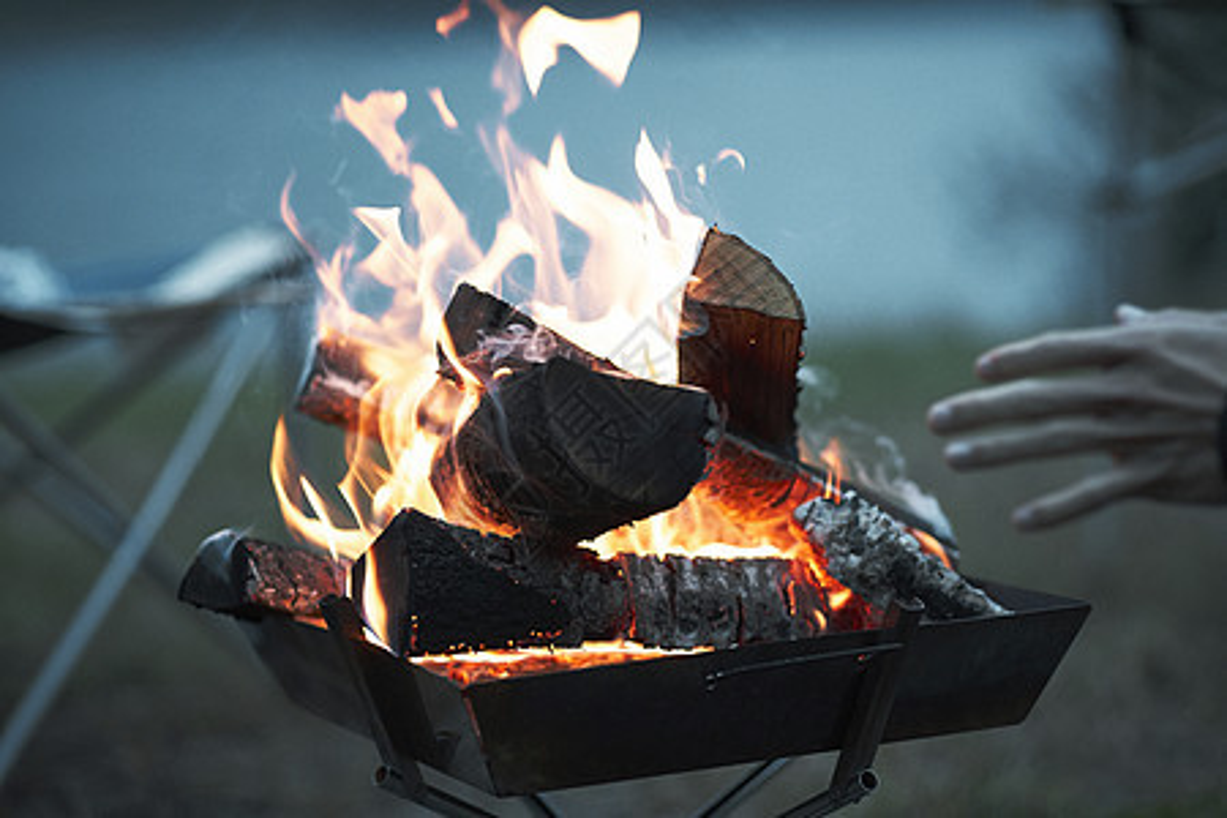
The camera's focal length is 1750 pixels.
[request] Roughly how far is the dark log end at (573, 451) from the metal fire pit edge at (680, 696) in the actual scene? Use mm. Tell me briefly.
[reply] approx 141 millimetres
